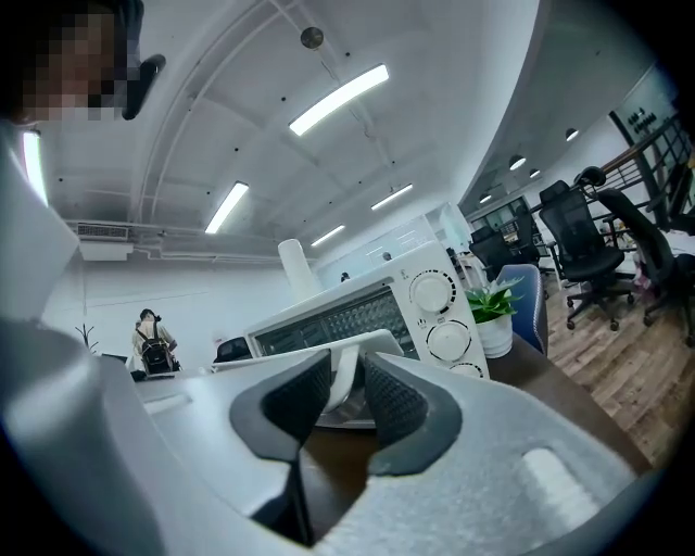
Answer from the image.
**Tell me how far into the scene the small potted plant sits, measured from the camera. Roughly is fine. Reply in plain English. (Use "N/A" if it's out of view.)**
In this image, the depth of the small potted plant is roughly 0.2 m.

